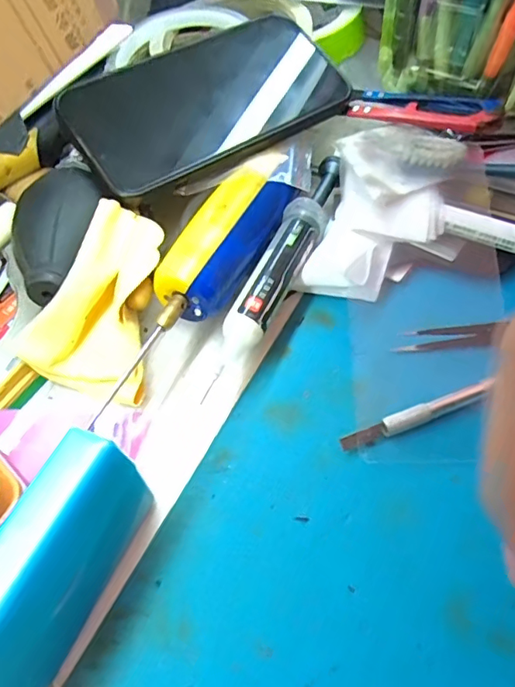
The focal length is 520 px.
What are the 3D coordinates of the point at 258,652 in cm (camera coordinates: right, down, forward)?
(0.0, 10.6, 17.7)

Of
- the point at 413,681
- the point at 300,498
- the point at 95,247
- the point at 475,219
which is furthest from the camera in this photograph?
the point at 475,219

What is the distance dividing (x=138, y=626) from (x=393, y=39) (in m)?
0.296

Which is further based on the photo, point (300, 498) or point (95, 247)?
point (95, 247)

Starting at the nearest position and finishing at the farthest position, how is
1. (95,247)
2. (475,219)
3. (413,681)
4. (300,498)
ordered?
(413,681) < (300,498) < (95,247) < (475,219)

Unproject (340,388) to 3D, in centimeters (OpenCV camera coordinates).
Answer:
(3.7, 2.0, 23.2)

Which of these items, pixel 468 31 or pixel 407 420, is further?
pixel 468 31

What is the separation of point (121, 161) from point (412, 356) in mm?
164

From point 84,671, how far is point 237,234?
0.181 meters

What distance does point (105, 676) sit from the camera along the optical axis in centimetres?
17.6

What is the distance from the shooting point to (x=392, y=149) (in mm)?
267

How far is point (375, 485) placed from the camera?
204 millimetres

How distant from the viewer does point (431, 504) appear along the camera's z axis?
19.8cm

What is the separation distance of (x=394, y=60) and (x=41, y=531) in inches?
11.11

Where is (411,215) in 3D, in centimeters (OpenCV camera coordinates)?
(7.8, -6.5, 26.3)

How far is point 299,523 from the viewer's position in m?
0.200

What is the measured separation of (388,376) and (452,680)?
0.379ft

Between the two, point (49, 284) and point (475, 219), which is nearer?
point (49, 284)

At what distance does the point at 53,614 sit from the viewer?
0.157m

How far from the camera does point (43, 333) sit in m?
0.224

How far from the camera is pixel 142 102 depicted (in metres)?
0.262

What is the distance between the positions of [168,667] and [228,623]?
0.024 m

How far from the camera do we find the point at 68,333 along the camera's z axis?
0.751ft
